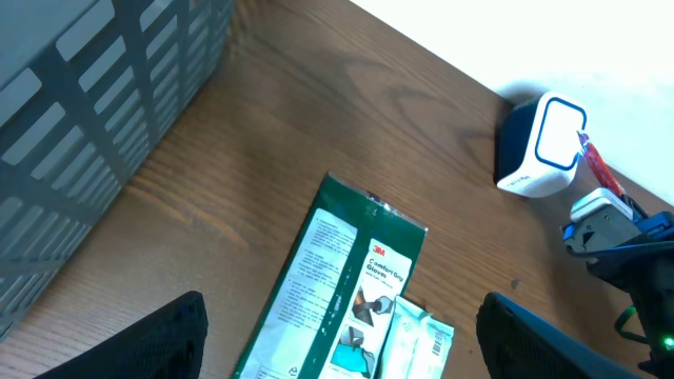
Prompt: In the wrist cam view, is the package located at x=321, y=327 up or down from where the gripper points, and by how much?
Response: down by 19.7 cm

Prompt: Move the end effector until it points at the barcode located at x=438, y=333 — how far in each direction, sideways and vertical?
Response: right by 11.1 cm, then down by 23.9 cm

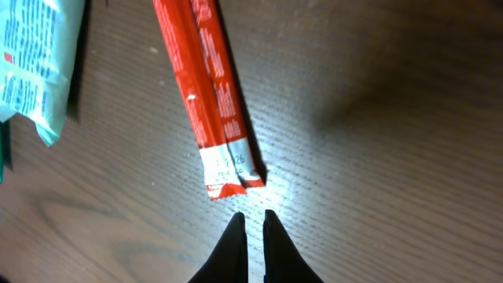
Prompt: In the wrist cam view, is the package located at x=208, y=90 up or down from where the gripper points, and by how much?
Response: up by 4.2 cm

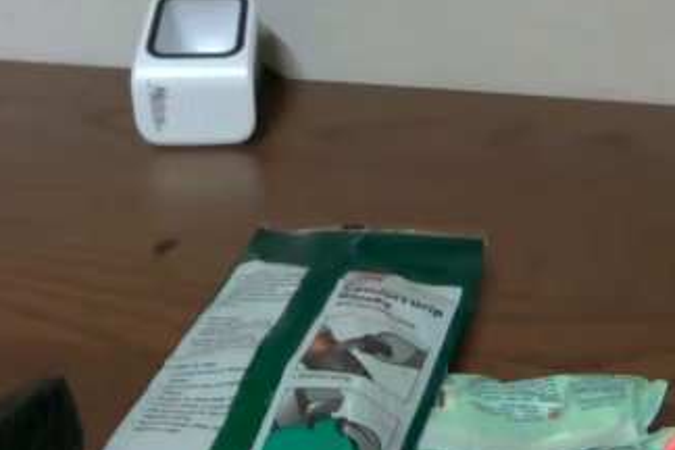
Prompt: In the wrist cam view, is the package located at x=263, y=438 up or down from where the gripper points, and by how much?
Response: down by 12.4 cm

